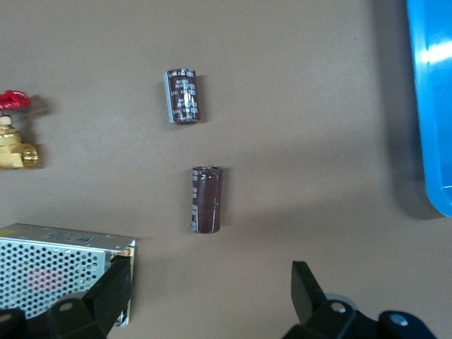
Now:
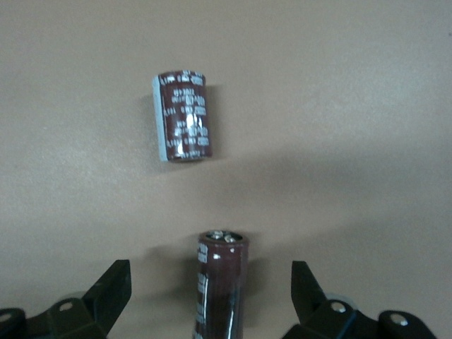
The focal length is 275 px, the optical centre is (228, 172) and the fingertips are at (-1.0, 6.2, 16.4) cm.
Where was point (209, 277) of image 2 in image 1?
[199, 189]
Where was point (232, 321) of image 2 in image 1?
[213, 215]
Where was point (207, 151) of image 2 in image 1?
[197, 116]
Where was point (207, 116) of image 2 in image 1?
[196, 95]
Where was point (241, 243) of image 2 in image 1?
[217, 170]
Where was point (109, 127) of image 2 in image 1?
[137, 103]
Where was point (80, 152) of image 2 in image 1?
[120, 119]
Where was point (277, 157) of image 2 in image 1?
[242, 121]
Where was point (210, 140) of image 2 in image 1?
[198, 109]
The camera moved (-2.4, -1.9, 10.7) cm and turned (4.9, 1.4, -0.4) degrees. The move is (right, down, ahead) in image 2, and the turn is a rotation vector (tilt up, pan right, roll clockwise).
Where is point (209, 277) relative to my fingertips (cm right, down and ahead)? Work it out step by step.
Match in image 1: (199, 189)
Lens distortion: small
With the camera's turn undone = (199, 189) rotated by (-4.9, -1.4, 0.4) degrees = (192, 213)
Disparity in y = 213 - 277 = -64 px
Pixels from centre = 213 - 172 = 41 px
Depth = (focal length * move down - pixels from centre * move ahead) / disparity = (275 * (-1.9) - 41 * 10.7) / (-64) = (-522.5 - 438.7) / (-64) = -961.2 / (-64) = 15.0 cm
Right of the camera = (x - centre x) * depth / focal length = (209 - 228) * 15.0 / 275 = -1.0 cm
Down from the camera = (y - centre y) * depth / focal length = (277 - 172) * 15.0 / 275 = 5.7 cm
From the fingertips = (right, down, depth) - fingertips = (-1.0, 5.7, 15.0) - (-1.0, 6.2, 16.4) = (0.0, -0.5, -1.4) cm
Would closing now pinch that exact spot? yes
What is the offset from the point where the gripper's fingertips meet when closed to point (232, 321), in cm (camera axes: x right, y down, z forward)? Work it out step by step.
Match in image 1: (213, 215)
Lens distortion: small
With the camera's turn undone = (213, 215) rotated by (-4.9, -1.4, 0.4) degrees = (206, 239)
Disparity in y = 239 - 321 = -82 px
Pixels from centre = 239 - 172 = 67 px
Depth = (focal length * move down - pixels from centre * move ahead) / disparity = (275 * (-1.9) - 67 * 10.7) / (-82) = (-522.5 - 716.9) / (-82) = -1239.4 / (-82) = 15.1 cm
Right of the camera = (x - centre x) * depth / focal length = (232 - 228) * 15.1 / 275 = 0.2 cm
Down from the camera = (y - centre y) * depth / focal length = (321 - 172) * 15.1 / 275 = 8.2 cm
From the fingertips = (right, down, depth) - fingertips = (0.2, 8.2, 15.1) - (-1.0, 6.2, 16.4) = (1.2, 2.0, -1.3) cm
Would closing now pinch that exact spot? no
